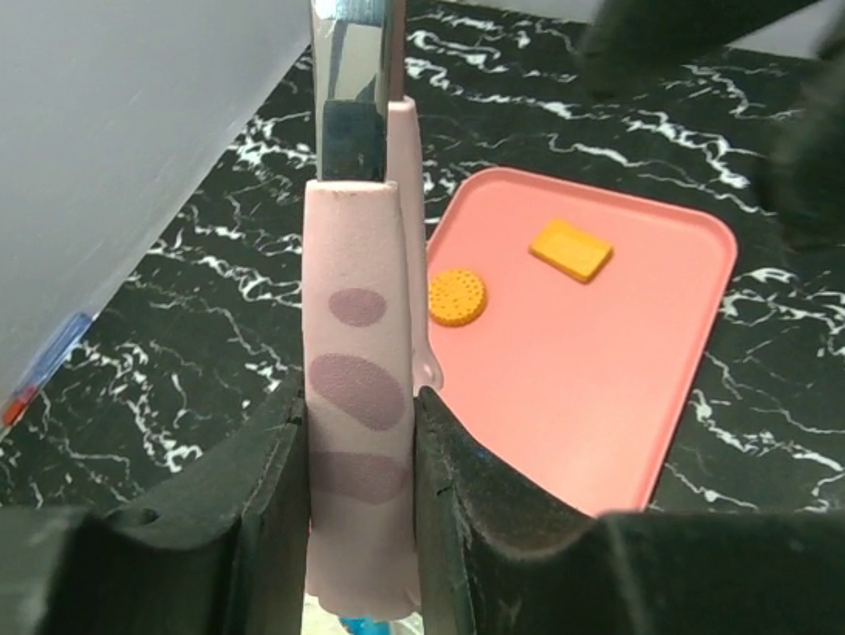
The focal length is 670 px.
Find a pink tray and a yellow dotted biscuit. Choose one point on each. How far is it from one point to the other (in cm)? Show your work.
Pink tray: pixel (570, 366), depth ≈ 48.0 cm
Yellow dotted biscuit: pixel (455, 293), depth ≈ 52.2 cm
Difference in the image plane ≈ 9.4 cm
Depth difference = 52.2 − 48.0 = 4.2 cm
Straight-line distance = √(difference in the image plane² + depth difference²) = √(9.4² + 4.2²) = 10.3 cm
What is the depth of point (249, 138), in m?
0.694
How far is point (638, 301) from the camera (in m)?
0.489
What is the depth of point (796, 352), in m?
0.446
